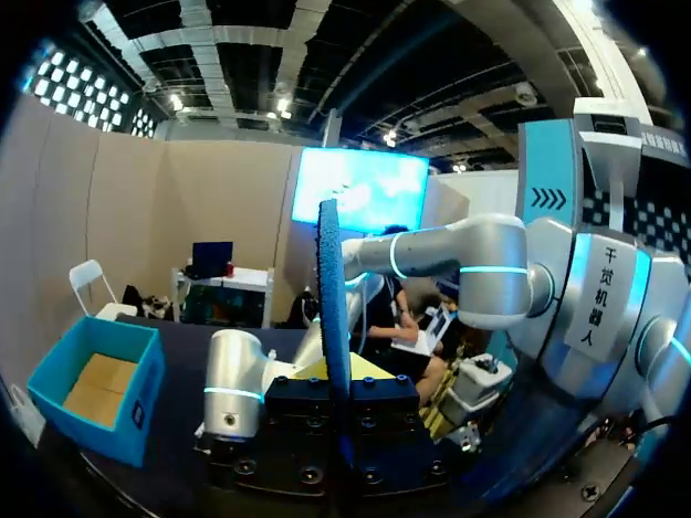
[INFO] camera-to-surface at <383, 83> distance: 360 cm
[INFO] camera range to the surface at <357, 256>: 54 cm
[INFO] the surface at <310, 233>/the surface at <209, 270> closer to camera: The surface at <209, 270>
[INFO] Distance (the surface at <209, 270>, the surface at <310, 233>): 95 cm
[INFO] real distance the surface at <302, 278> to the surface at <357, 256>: 167 cm
